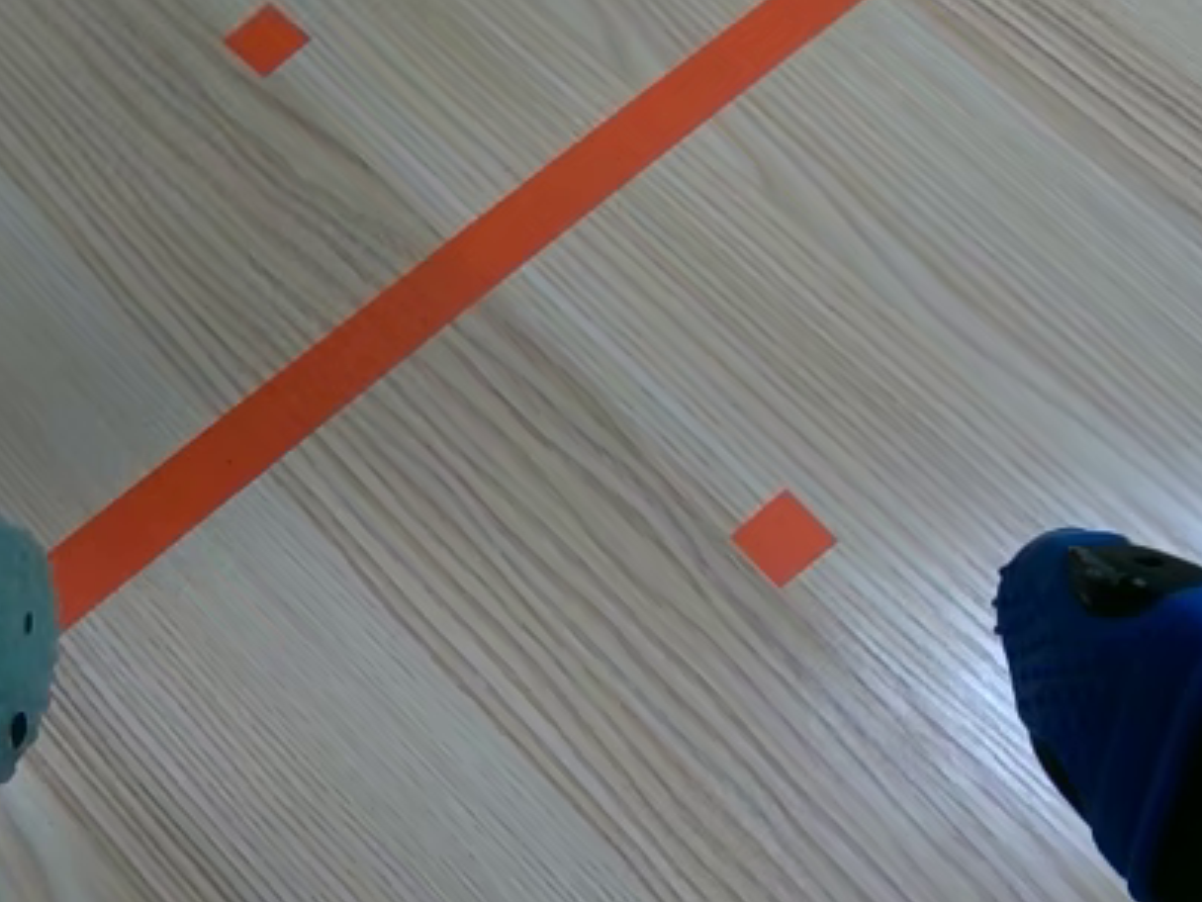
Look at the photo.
Does the width of the red square at <779, 538> exceed 5 cm? Return JSON. -> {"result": false}
